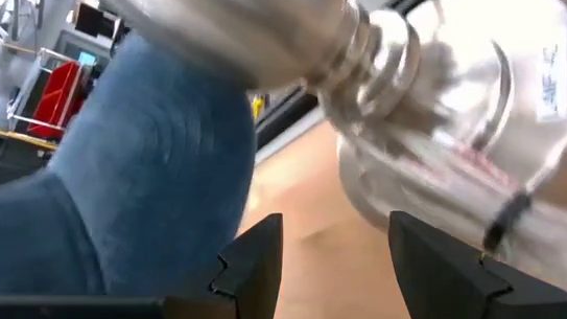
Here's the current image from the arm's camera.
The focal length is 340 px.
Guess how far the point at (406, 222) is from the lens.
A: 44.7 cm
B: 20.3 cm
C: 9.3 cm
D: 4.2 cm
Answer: C: 9.3 cm
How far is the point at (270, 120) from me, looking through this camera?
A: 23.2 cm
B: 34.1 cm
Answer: B: 34.1 cm
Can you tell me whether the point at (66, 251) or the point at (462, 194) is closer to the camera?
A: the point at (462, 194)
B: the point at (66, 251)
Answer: A: the point at (462, 194)
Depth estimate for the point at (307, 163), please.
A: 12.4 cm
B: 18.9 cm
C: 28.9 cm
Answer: C: 28.9 cm
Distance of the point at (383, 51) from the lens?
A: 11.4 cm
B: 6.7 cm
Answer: A: 11.4 cm
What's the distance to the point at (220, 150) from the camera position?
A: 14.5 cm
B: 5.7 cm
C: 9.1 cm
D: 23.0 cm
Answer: A: 14.5 cm
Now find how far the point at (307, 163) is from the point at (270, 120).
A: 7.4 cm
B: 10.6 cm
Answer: A: 7.4 cm
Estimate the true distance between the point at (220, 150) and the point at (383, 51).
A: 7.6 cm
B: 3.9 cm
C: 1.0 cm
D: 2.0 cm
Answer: A: 7.6 cm
